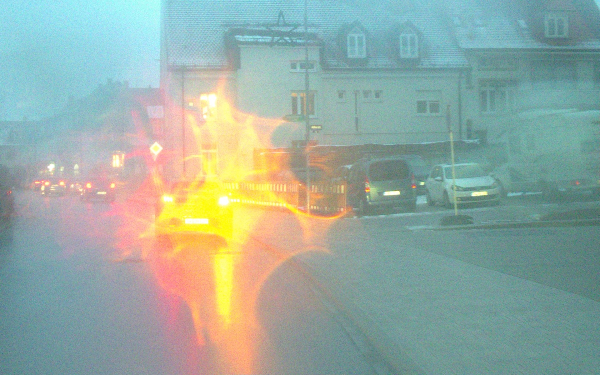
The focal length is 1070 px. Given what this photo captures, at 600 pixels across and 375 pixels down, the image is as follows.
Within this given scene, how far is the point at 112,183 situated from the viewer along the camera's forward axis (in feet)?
195

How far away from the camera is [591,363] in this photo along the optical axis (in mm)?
8158

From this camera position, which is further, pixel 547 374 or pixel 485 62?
pixel 485 62

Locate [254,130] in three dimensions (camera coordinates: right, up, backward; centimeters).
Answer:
(-226, 275, -5523)

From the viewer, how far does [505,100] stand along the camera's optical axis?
59820mm

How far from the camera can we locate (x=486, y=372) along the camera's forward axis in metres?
8.02

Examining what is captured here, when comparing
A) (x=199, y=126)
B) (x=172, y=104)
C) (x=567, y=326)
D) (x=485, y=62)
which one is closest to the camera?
(x=567, y=326)

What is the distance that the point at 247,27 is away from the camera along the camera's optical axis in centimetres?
5782

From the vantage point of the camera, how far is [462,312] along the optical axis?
11232 mm

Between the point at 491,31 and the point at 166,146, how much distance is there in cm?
2048

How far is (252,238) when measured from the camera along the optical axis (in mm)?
23587

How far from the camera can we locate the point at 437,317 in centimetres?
1092

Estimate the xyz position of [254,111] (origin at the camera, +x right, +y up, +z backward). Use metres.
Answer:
(-2.22, 3.70, -55.24)

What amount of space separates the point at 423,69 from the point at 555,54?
838 centimetres

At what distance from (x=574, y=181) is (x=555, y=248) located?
1504 cm

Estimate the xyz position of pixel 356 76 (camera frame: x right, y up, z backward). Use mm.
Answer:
(3083, 5623, -56595)

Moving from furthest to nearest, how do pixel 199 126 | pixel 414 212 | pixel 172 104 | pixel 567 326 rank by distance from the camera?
pixel 172 104
pixel 199 126
pixel 414 212
pixel 567 326

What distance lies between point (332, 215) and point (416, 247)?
1393 cm

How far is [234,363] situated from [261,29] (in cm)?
5029

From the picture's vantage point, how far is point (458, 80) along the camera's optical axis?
57.5 m

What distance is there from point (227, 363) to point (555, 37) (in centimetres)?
5521

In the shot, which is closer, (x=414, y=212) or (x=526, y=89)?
(x=414, y=212)

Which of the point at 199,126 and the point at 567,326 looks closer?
the point at 567,326
